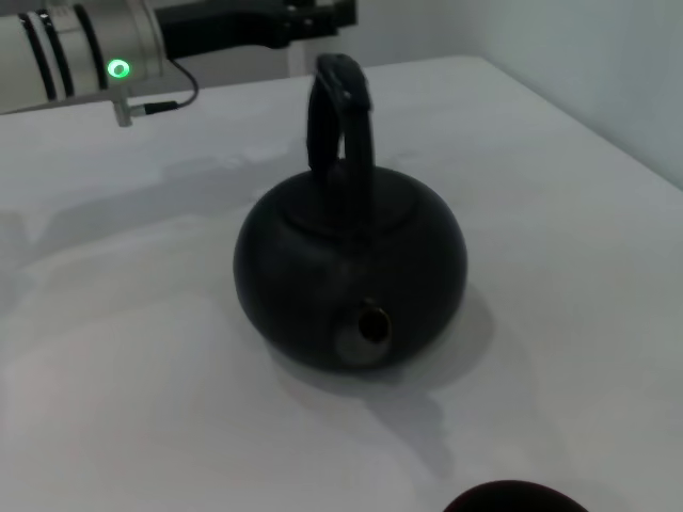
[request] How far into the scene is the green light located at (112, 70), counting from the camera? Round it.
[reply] Around 39 cm
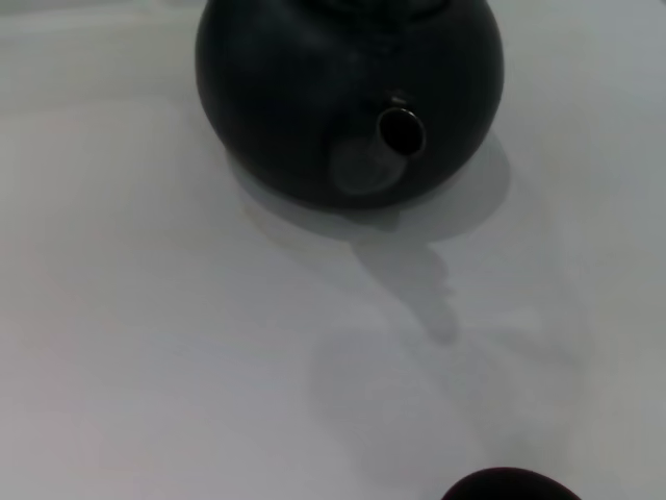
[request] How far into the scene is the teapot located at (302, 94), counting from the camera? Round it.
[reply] Around 23 cm
